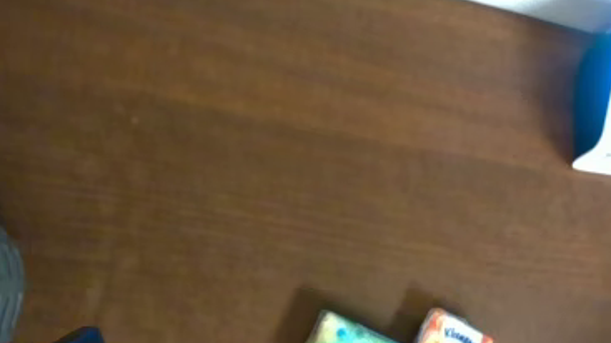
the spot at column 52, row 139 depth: 424 mm.
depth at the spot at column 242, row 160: 439 mm.
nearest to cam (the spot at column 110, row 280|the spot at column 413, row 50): The spot at column 110, row 280.
